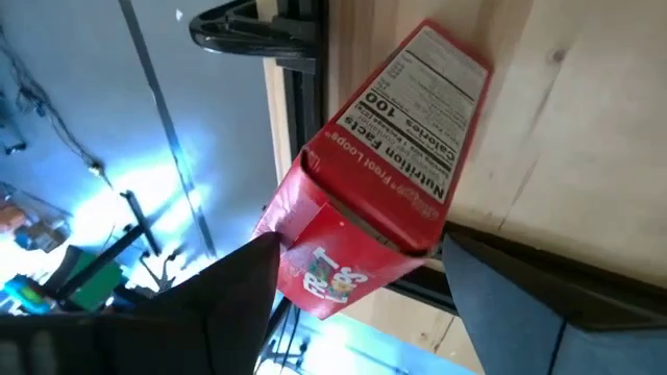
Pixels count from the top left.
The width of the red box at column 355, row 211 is 4.0cm.
